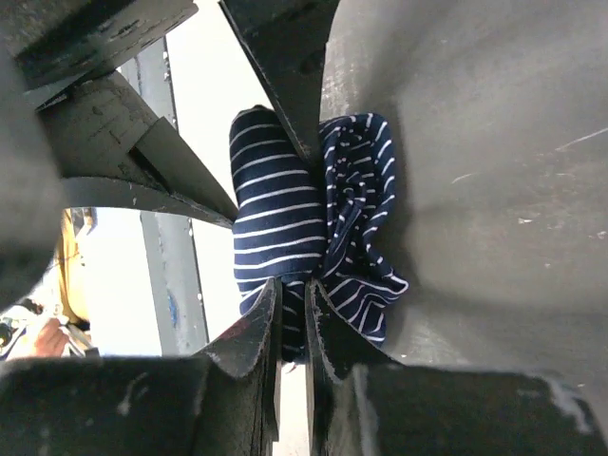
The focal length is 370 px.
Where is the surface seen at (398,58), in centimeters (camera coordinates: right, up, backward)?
(3.5, 6.3, -13.5)

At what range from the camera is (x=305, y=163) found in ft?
0.49

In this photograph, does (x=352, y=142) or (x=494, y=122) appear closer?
(x=494, y=122)

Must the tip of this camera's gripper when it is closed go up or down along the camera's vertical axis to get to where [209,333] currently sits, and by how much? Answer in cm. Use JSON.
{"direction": "down", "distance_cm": 6.4}

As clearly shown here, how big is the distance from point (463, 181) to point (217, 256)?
0.644ft

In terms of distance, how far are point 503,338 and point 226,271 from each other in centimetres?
19.1

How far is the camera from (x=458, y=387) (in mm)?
33

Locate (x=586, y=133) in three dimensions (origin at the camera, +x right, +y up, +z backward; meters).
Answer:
(0.073, 0.025, -0.095)

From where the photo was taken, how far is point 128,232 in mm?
433

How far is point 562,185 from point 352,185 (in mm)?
71

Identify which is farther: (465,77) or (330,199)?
(330,199)

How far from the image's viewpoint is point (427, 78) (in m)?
0.13

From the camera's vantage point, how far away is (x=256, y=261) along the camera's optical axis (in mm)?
150

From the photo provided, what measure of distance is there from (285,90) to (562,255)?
0.09m

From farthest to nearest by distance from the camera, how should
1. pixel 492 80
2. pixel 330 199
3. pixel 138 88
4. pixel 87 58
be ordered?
pixel 138 88, pixel 330 199, pixel 492 80, pixel 87 58

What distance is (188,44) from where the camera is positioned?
0.27 meters

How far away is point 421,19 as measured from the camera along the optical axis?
126mm

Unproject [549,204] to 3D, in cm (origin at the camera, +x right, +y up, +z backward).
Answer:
(6.9, 0.7, -10.3)

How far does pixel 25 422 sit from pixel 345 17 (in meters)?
0.17

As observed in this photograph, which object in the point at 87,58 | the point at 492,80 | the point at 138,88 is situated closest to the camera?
the point at 87,58

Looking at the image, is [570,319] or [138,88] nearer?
[570,319]

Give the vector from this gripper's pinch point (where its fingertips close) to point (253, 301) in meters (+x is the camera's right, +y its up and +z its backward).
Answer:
(-0.017, -0.009, -0.005)

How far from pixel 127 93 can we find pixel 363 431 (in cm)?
14.7

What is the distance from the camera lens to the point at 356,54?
150 millimetres

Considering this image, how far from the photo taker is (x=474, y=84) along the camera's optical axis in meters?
0.12

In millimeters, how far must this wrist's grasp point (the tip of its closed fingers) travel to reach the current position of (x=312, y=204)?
31

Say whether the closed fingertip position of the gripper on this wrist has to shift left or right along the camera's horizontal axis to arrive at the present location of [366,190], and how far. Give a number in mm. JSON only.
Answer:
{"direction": "right", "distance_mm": 28}
